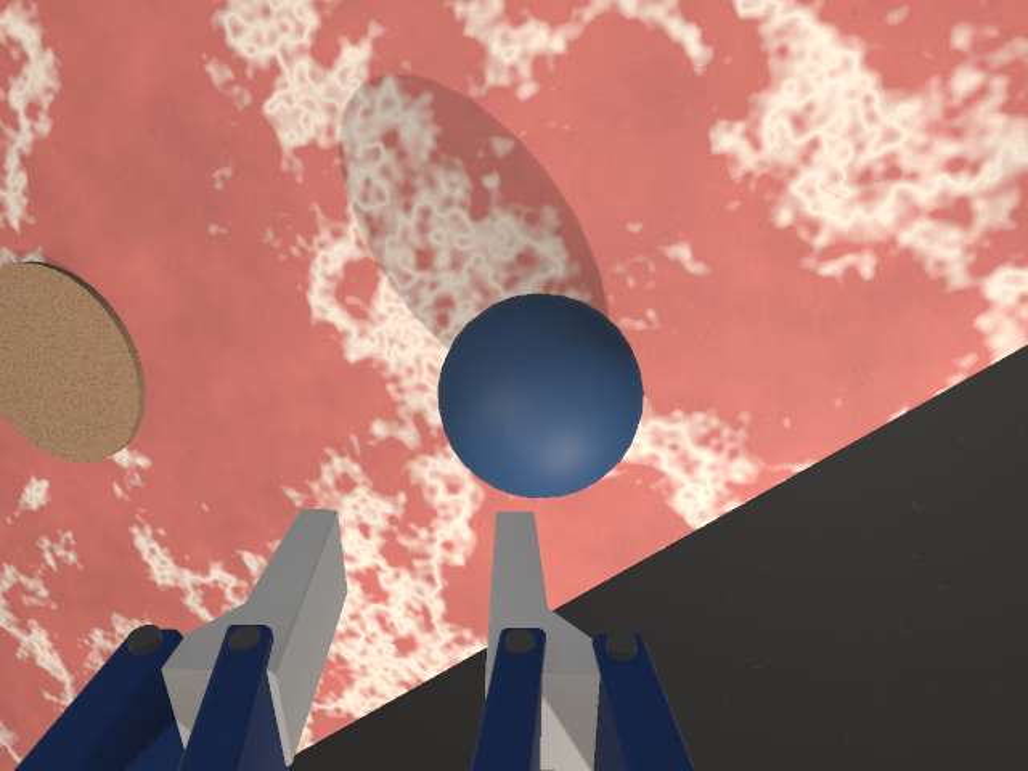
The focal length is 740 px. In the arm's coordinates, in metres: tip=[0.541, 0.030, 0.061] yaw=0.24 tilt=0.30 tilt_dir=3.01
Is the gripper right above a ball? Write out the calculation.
Ball: pixel (540, 395)
Where the gripper would land: (520, 422)
Offset right in the picture ~ 0.005 m
Offset up in the picture ~ 0.008 m
Picture right, in the arm's axes = (cos(yaw), sin(yaw)) = (cos(0.24), sin(0.24)) = (0.971, 0.238)
Picture up, in the arm's axes = (-sin(yaw), cos(yaw)) = (-0.238, 0.971)
Move = offset right * picture right + offset up * picture up = 0.005 * (0.971, 0.238) + 0.008 * (-0.238, 0.971) = (0.003, 0.009) m
Goal = tip + move = (0.541, 0.030) + (0.003, 0.009) = (0.544, 0.039) m
Distance to move = sqrt(0.003**2 + 0.009**2) = 0.009 m
Lined up (within 0.02 m)? 0.009 < 0.02, so yes
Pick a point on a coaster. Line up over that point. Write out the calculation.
Coaster: pixel (66, 365)
Where the gripper would land: (520, 422)
Offset right in the picture ~ -0.237 m
Offset up in the picture ~ -0.026 m (measured parallel to the ground, though from here the point appears above the landing spot)
Picture right, in the arm's axes = (cos(yaw), sin(yaw)) = (cos(0.24), sin(0.24)) = (0.971, 0.238)
Picture up, in the arm's axes = (-sin(yaw), cos(yaw)) = (-0.238, 0.971)
Move = offset right * picture right + offset up * picture up = -0.237 * (0.971, 0.238) + (-0.026) * (-0.238, 0.971) = (-0.224, -0.082) m
Goal = tip + move = (0.541, 0.030) + (-0.224, -0.082) = (0.317, -0.052) m
Distance to move = sqrt((-0.224)**2 + (-0.082)**2) = 0.239 m
Already lined up (within 0.02 m)? 0.239 >= 0.02, so no
